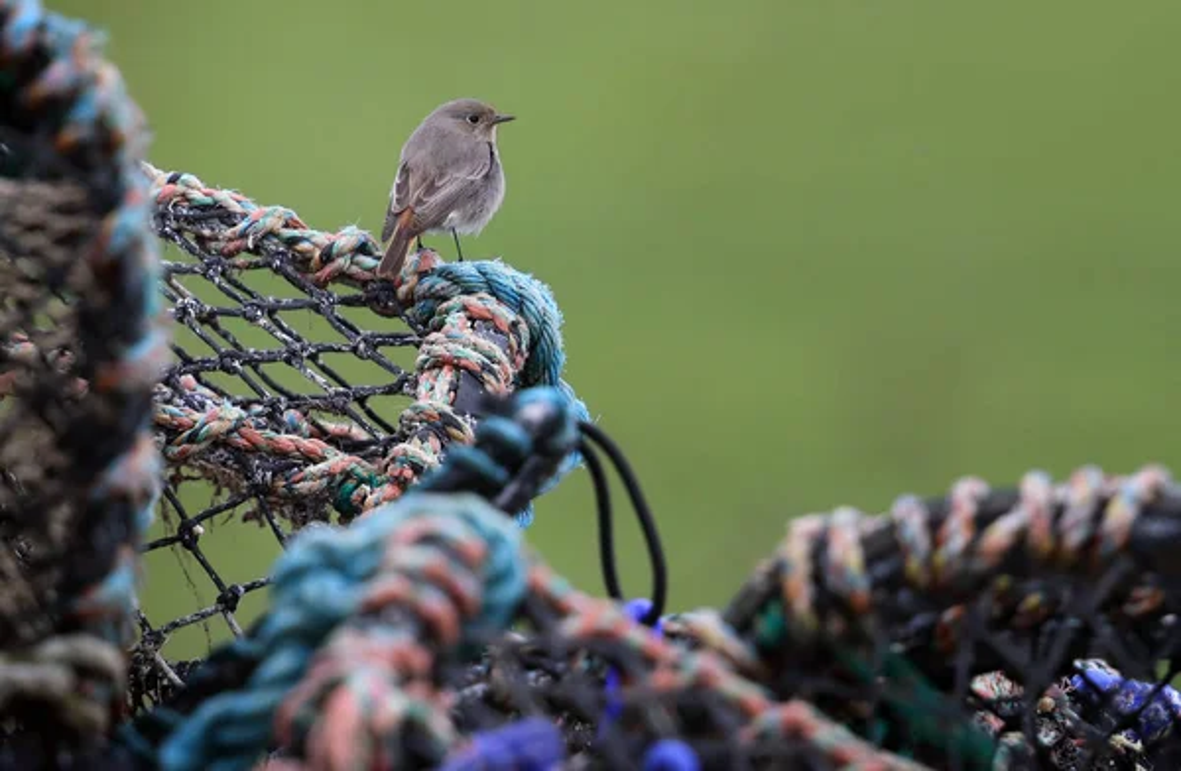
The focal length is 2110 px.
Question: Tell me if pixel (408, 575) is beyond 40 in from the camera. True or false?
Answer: False.

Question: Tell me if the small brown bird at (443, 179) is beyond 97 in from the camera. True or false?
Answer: False.

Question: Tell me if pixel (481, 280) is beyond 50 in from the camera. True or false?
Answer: False.

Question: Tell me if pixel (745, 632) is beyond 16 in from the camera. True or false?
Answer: True.

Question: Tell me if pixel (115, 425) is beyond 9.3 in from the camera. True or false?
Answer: True.

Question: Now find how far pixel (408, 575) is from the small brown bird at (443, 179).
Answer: ~840 mm.

